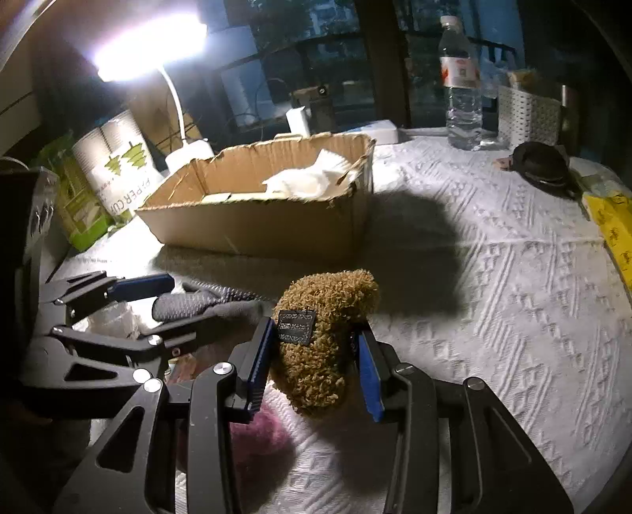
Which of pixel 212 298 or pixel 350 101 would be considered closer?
pixel 212 298

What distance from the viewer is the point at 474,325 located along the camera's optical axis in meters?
0.127

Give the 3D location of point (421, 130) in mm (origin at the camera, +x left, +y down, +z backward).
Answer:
(-204, -239, -379)

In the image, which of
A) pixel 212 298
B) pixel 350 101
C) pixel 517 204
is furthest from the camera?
pixel 350 101

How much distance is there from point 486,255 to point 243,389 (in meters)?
0.194

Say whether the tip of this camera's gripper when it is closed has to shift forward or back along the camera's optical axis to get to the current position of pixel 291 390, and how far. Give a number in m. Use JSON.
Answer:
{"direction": "back", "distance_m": 0.035}

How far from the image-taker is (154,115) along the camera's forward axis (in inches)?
16.15

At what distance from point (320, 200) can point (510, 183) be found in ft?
0.864

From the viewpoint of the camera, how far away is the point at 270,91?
1.448ft

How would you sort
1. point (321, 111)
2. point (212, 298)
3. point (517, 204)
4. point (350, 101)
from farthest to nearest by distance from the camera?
point (350, 101) → point (321, 111) → point (517, 204) → point (212, 298)

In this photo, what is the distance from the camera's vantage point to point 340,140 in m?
0.232

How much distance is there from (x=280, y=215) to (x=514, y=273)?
185 mm

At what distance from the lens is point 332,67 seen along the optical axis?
1.326 ft

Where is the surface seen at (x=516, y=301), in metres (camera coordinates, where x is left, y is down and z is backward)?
(-0.145, 0.031, -0.126)

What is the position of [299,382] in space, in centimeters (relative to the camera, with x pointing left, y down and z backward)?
(0.6, 5.2, -9.3)

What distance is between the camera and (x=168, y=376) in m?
0.122

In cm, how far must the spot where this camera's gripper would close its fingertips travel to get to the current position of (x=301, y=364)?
3.5

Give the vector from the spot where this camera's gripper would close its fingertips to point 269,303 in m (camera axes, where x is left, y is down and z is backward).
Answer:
(0.033, -0.003, -0.050)

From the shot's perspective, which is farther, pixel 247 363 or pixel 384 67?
pixel 384 67

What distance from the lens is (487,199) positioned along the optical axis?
0.210 m

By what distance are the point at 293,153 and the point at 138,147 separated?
1.082 ft

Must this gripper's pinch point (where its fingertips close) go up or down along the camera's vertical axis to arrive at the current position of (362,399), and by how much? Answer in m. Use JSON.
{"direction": "down", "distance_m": 0.042}

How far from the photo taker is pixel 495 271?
0.150m

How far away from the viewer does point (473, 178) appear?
0.793 ft

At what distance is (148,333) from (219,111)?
0.538 m

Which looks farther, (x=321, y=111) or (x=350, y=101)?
(x=350, y=101)

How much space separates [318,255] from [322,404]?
0.390 feet
